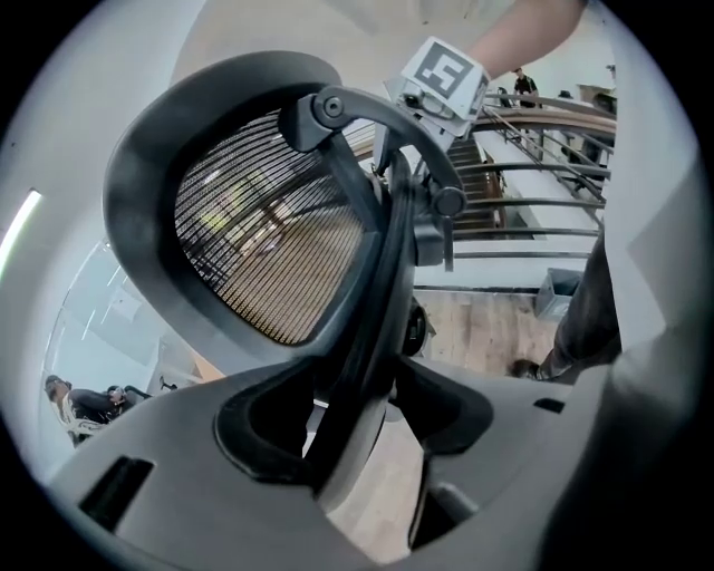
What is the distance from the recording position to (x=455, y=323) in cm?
95.2

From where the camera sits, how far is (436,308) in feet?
3.60

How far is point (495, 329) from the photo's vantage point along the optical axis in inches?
31.04

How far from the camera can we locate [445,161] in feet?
0.59

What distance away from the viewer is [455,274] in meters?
1.09

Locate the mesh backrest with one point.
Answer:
[268, 224]

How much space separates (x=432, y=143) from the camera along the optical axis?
0.17m

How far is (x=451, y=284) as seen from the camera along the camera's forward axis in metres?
1.13

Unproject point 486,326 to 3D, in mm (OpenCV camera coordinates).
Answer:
(787, 269, 828)

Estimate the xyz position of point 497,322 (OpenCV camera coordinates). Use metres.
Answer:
(0.847, 0.249, 0.806)

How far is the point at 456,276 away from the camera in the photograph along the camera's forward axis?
42.94 inches
